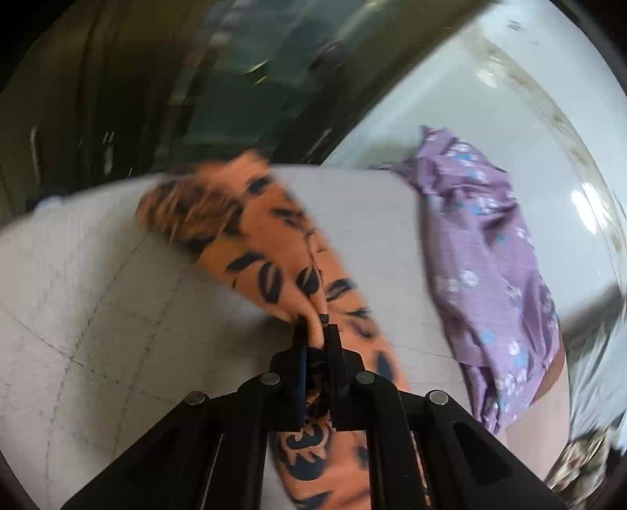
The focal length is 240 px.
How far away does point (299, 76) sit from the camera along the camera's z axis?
1.460 ft

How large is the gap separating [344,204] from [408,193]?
22.0cm

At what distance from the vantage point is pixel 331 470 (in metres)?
0.092

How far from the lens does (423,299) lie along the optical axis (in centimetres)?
27.3

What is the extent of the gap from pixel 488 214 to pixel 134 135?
750 millimetres

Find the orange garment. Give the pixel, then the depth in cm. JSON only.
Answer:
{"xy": [274, 251], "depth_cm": 13.6}

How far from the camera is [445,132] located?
476 mm

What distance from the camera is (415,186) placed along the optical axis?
0.425 metres

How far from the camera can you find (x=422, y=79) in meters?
0.543

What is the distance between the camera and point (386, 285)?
0.238m

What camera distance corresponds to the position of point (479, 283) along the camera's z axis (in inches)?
9.80

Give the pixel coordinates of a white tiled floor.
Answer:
(490,98)

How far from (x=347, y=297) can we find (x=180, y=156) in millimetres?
563

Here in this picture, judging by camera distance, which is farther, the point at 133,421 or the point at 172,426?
the point at 133,421

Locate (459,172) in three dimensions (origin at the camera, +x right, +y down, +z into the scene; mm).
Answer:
(301, -200, 397)

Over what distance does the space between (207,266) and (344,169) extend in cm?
26.2

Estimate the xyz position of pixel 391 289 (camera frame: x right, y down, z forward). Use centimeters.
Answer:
(8.2, 2.0, 24.1)

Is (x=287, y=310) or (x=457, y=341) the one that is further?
(x=457, y=341)

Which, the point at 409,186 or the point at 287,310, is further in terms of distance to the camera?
the point at 409,186
